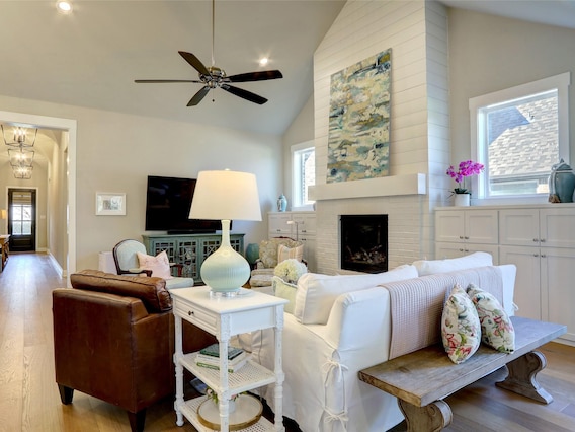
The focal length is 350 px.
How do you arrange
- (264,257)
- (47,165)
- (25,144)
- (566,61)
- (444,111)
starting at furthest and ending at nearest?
(47,165)
(25,144)
(264,257)
(444,111)
(566,61)

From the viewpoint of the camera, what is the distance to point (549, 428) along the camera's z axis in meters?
2.13

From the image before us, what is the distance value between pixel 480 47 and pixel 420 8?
2.92 ft

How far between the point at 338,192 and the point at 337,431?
391cm

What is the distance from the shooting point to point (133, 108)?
19.0 ft

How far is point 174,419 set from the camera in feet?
7.25

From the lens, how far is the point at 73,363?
2270mm

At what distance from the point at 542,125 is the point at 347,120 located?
7.83 feet

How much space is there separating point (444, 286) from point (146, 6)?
4696 millimetres

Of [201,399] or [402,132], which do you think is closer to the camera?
[201,399]

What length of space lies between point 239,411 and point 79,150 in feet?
16.3

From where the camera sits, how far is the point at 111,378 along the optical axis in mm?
2087

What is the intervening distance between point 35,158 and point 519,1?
45.4 feet

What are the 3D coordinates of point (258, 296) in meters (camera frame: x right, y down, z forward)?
(-0.17, 0.47, 2.05)

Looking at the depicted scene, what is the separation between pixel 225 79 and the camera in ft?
12.0

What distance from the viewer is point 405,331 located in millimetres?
2096

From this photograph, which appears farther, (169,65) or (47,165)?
(47,165)

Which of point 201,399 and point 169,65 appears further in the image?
point 169,65

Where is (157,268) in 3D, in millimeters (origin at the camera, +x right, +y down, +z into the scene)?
(-1777, 711, 4745)

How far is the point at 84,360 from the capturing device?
2213mm

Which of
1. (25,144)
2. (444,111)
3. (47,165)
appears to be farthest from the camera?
(47,165)

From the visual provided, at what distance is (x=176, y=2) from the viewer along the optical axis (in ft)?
14.8

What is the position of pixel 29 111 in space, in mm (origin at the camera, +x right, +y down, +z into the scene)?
(-3779, -1536, 5034)
